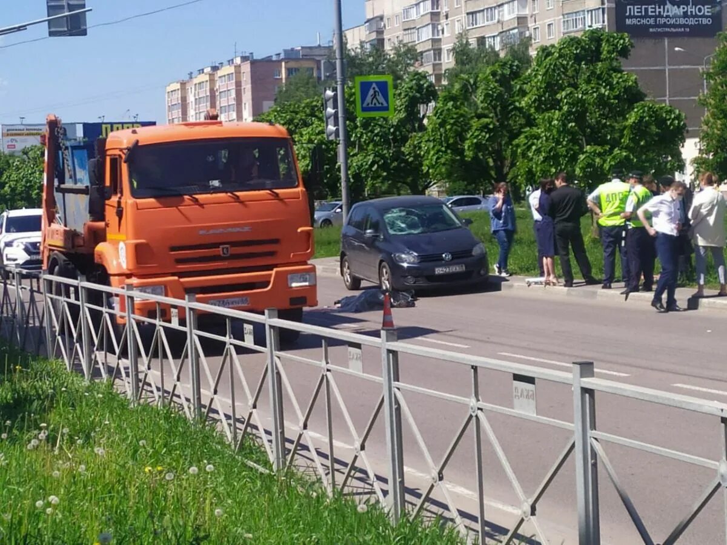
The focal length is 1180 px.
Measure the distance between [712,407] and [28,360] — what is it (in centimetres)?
967

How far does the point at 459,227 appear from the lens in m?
20.9

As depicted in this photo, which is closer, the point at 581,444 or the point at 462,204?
the point at 581,444

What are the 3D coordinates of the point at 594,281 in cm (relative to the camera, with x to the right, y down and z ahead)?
(378, 14, 1938)

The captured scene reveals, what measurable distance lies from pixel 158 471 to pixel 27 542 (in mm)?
1608

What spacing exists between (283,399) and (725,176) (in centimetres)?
5783

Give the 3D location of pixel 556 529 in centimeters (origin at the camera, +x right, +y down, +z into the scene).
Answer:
(79, 105, 484)

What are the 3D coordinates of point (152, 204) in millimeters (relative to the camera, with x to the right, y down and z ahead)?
(-2366, -757, 13250)

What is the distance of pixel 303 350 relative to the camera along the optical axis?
6371 mm

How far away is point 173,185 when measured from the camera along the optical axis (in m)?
13.4

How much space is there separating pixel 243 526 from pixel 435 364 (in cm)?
112

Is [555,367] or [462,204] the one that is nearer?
[555,367]

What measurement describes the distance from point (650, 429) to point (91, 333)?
6590mm

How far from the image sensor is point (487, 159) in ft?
140

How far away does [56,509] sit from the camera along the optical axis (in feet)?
17.3

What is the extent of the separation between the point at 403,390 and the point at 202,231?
840 centimetres

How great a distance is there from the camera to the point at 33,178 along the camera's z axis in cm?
7338

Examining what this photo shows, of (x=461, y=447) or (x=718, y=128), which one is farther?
(x=718, y=128)

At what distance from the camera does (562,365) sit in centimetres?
1163

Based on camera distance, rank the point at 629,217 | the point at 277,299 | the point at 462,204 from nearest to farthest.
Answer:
the point at 277,299
the point at 629,217
the point at 462,204

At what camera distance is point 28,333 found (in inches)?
523

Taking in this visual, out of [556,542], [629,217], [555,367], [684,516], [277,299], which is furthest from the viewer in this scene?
[629,217]

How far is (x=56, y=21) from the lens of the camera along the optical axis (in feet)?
86.6
